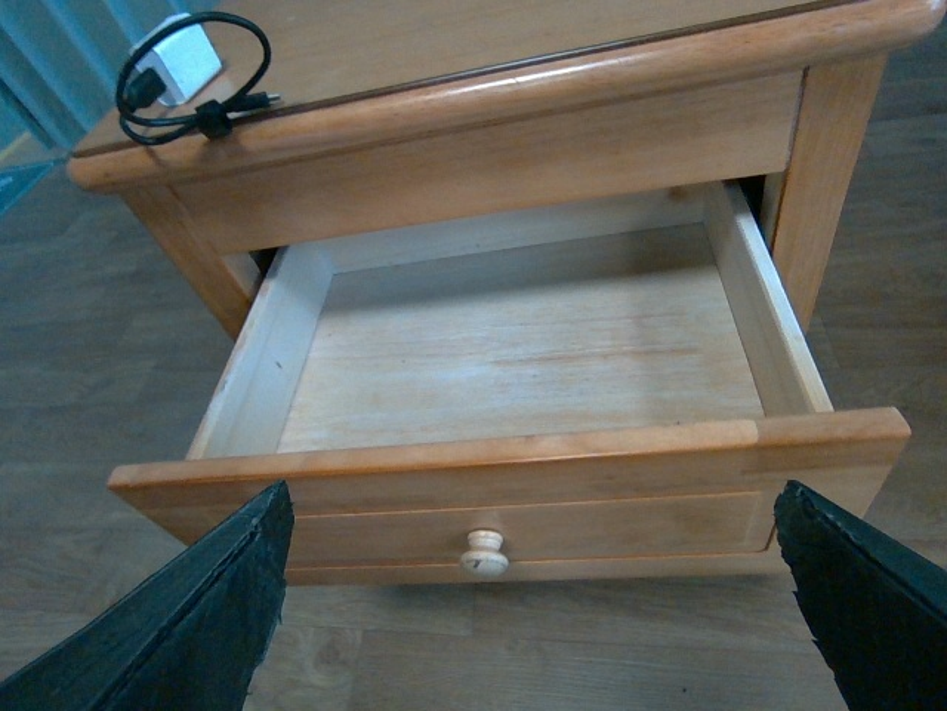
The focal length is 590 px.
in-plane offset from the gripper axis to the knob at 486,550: left 0.003 m, down 0.166 m
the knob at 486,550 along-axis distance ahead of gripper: 0.138 m
